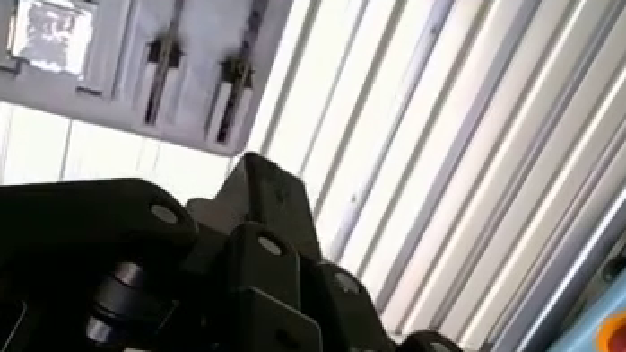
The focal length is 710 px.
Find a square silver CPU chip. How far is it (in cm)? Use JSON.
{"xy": [52, 29], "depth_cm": 32.5}
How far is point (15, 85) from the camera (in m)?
0.349
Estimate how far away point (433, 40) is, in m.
0.346
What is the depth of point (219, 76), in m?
0.345
